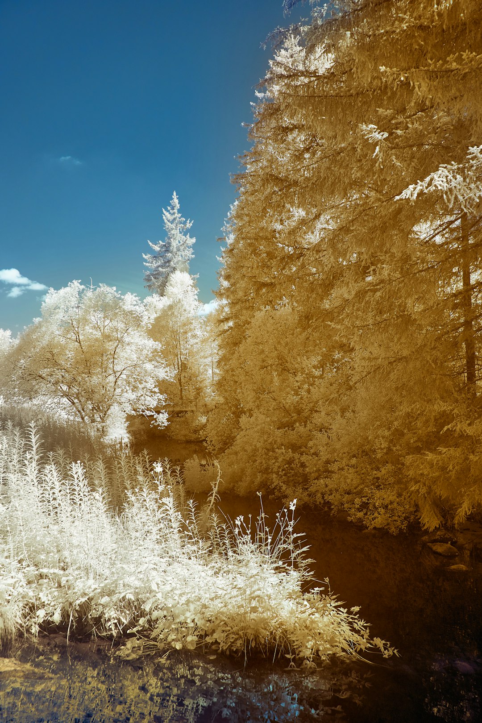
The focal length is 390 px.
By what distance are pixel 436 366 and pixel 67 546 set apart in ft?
15.4

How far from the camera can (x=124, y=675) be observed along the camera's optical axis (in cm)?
299

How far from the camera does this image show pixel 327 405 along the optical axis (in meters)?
7.53

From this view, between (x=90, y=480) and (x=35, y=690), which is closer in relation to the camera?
(x=35, y=690)

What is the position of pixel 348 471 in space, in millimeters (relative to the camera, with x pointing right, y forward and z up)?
(1932, 6973, -1988)

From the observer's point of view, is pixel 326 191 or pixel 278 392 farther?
pixel 278 392

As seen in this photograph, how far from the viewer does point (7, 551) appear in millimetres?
4105

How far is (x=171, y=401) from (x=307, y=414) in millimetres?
10872

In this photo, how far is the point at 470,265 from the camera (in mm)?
4777

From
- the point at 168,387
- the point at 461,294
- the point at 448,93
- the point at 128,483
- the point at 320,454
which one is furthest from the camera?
the point at 168,387

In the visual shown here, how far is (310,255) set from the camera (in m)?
6.96

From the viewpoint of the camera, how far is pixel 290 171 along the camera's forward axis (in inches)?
288

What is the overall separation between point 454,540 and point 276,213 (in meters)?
6.57

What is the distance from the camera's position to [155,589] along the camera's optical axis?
3584 mm

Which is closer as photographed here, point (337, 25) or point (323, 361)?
point (337, 25)

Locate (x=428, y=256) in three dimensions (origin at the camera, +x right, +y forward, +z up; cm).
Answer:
(223, 460, 125)

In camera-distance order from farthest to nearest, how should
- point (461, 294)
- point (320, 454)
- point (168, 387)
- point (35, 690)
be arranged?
point (168, 387) → point (320, 454) → point (461, 294) → point (35, 690)

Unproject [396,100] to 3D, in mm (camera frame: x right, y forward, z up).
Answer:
(1617, 4039, 2725)

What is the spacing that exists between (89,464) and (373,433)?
18.5ft

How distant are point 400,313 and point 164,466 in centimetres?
720

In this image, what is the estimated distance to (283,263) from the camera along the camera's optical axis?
7336 mm

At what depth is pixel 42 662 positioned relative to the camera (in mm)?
3080

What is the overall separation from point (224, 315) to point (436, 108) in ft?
26.0
